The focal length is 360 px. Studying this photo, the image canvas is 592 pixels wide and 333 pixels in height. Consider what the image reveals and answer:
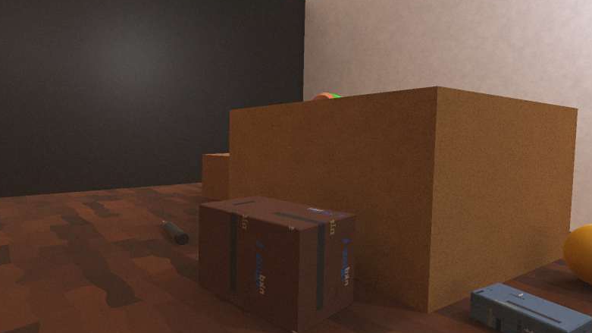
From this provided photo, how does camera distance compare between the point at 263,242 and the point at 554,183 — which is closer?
the point at 263,242

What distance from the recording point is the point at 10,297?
0.954 feet

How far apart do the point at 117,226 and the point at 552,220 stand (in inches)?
21.24

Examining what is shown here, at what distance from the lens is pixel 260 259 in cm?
26.1

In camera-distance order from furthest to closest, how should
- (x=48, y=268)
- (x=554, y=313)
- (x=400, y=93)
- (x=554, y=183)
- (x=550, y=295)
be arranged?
(x=554, y=183)
(x=48, y=268)
(x=550, y=295)
(x=400, y=93)
(x=554, y=313)

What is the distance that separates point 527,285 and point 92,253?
437 mm

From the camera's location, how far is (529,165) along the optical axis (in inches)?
13.62

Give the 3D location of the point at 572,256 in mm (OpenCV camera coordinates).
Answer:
(252, 82, 325)

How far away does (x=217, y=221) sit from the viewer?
294 millimetres

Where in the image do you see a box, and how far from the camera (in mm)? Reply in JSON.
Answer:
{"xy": [530, 318], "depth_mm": 229}

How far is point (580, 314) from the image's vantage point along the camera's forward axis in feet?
0.762

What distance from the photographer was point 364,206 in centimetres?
32.6

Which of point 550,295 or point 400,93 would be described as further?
point 550,295

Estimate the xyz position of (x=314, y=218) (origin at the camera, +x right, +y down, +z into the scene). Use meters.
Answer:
(0.014, 0.038, 0.265)

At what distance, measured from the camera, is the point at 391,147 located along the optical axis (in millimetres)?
297

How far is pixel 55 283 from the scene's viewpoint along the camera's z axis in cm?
31.9

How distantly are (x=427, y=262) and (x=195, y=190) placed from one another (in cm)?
66.7

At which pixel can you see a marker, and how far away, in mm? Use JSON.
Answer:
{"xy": [176, 233], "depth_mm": 436}

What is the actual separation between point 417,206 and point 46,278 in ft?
1.069
